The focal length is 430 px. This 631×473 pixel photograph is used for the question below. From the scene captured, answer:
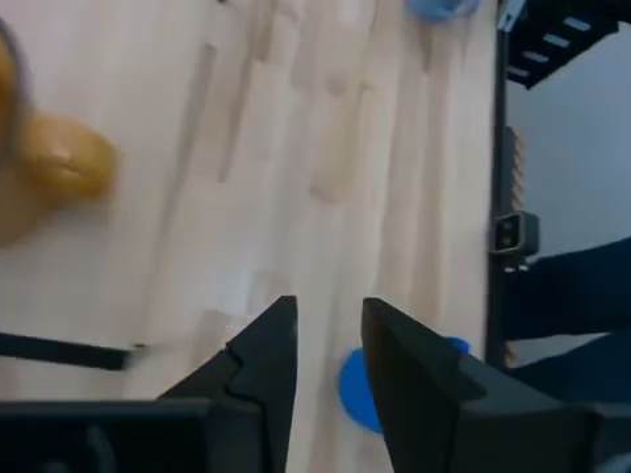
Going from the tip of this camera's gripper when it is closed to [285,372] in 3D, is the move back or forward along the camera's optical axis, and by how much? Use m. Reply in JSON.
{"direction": "back", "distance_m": 0.033}

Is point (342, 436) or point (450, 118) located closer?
point (342, 436)

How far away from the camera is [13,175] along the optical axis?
0.184 meters

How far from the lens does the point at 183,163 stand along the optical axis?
0.431 m

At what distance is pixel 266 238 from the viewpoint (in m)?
0.441

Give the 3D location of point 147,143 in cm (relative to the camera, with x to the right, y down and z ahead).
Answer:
(-11.0, -6.1, 27.4)

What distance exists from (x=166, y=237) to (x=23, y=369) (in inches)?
6.54

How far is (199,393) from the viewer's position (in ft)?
0.193

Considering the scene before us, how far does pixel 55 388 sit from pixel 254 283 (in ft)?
0.648

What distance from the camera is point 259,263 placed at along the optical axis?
0.434m

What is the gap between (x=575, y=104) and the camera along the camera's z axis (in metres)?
1.909

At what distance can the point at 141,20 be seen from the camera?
29.2 cm

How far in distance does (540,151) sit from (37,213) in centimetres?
191.9

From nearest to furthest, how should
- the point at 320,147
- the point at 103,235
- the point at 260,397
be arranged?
1. the point at 260,397
2. the point at 103,235
3. the point at 320,147

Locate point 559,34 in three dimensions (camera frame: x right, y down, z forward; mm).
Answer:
(412, -342, 741)

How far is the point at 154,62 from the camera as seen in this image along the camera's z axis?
0.946ft

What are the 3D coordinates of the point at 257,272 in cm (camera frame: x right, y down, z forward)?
(-6.0, 3.7, 43.1)

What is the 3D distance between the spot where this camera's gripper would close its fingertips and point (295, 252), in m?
0.340

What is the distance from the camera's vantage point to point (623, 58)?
6.834 feet

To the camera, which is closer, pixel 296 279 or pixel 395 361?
pixel 395 361

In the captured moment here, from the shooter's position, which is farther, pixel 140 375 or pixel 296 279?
pixel 296 279

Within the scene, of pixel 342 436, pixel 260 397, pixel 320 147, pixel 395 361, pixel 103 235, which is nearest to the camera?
pixel 260 397

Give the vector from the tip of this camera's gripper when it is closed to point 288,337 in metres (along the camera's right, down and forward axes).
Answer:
(-0.009, -0.001, -0.028)

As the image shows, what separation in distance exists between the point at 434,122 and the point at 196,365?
0.401 meters

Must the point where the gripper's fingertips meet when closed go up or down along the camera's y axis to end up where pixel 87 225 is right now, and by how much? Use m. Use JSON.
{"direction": "up", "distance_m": 0.027}

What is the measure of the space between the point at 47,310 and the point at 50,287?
0.044 feet

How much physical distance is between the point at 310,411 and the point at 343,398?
1.37 inches
